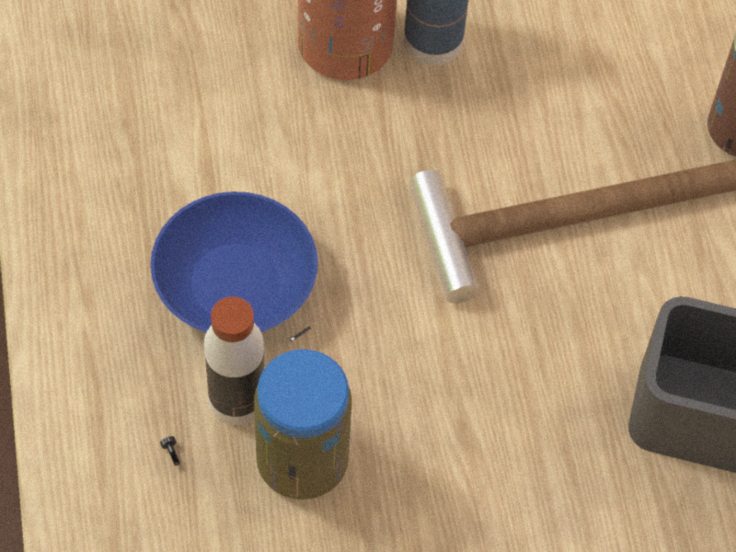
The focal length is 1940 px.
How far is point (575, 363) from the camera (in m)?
1.508
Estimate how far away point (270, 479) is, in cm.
142.7
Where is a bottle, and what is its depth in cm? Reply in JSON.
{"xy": [233, 361], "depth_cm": 138.4}
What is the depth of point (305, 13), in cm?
157.6
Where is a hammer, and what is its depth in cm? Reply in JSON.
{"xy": [546, 214], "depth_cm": 154.6}
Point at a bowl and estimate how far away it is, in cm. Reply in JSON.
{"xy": [234, 258], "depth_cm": 153.9}
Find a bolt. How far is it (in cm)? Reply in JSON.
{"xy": [169, 445], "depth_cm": 145.2}
